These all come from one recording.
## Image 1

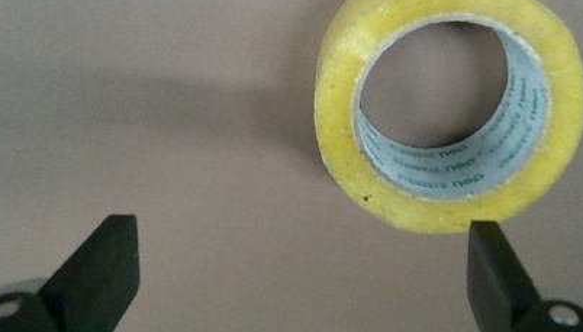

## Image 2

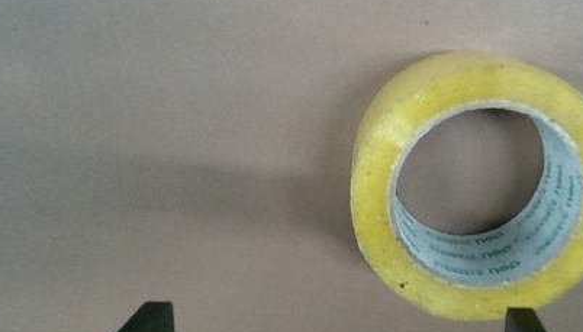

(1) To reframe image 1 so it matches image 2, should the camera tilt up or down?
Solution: up
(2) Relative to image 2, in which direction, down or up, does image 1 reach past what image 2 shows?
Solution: down
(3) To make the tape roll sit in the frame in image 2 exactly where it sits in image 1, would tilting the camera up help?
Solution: no
